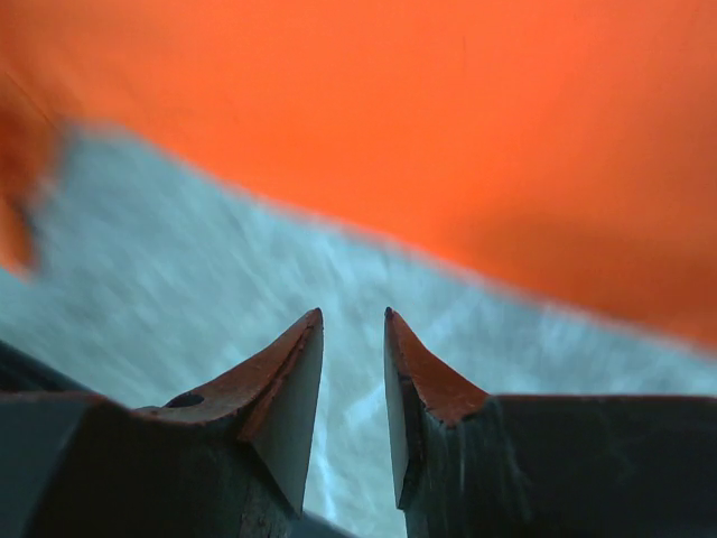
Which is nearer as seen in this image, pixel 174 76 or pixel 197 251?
pixel 174 76

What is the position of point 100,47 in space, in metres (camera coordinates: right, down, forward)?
(-0.138, -0.113, 0.224)

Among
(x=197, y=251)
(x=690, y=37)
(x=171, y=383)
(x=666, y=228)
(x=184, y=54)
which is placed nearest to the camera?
(x=690, y=37)

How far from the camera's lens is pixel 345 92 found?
0.602 ft

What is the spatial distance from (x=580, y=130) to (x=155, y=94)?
0.199 metres

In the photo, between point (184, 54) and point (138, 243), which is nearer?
point (184, 54)

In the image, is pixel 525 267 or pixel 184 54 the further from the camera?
pixel 184 54

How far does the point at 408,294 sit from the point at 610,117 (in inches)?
4.29

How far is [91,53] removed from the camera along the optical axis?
228mm

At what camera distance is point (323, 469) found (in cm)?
28.7

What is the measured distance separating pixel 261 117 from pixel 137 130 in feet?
0.271

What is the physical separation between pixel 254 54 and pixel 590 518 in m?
0.207

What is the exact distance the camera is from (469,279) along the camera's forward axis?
19.5cm

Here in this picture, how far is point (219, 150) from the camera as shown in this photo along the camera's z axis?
220 mm

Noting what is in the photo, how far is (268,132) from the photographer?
205 mm

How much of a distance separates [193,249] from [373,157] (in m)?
0.128

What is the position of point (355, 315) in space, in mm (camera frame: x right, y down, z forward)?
(-6, 25, 227)

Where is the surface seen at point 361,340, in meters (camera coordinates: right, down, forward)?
(-0.003, 0.039, 0.232)

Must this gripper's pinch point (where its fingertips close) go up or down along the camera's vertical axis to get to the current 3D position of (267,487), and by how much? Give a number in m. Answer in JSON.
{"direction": "down", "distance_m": 0.019}

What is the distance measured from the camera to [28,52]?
0.243 metres

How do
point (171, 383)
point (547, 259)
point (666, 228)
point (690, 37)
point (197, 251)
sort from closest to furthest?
point (690, 37), point (666, 228), point (547, 259), point (197, 251), point (171, 383)

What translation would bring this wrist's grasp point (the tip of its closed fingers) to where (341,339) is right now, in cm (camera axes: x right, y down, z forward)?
(-0.9, 2.0, 8.8)

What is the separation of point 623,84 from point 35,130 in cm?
30.8

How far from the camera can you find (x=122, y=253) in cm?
28.1

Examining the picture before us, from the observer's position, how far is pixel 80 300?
32.2 centimetres

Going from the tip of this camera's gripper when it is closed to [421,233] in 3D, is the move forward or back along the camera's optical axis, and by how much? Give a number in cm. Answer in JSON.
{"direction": "forward", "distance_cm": 4.6}

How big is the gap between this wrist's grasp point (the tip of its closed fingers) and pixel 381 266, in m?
0.064
